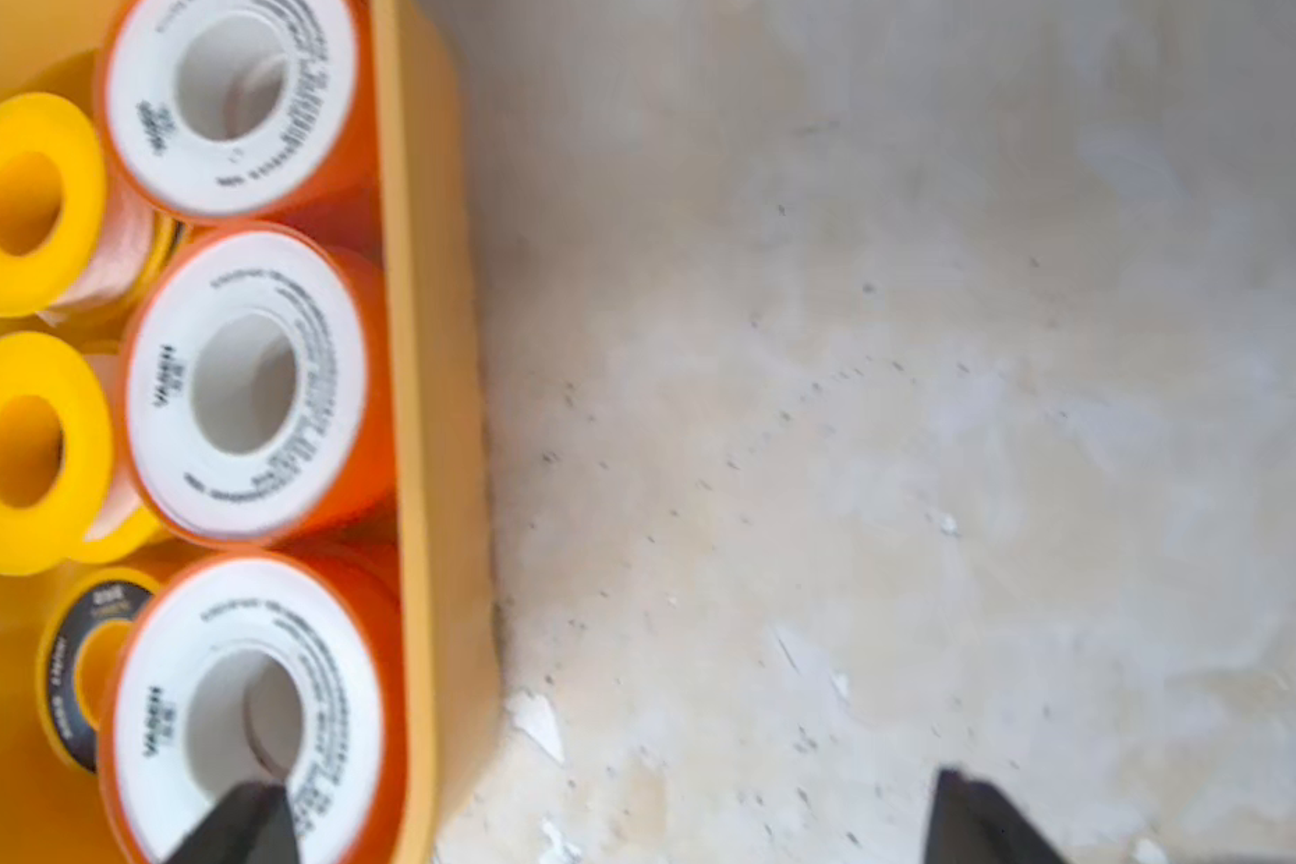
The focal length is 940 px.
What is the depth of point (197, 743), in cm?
21.0
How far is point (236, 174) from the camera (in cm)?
22.8
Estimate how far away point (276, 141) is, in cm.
22.7
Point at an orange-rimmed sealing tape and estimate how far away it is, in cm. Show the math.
Position in the image: (255, 360)
Opposite edges: (248, 226), (265, 542)
Apparent span = sqrt((265 - 248)^2 + (542 - 226)^2) = 316 px
True span: about 7.0 cm
Depth = focal length * true span / apparent span = 940 * 7.0 / 316 = 20.8 cm
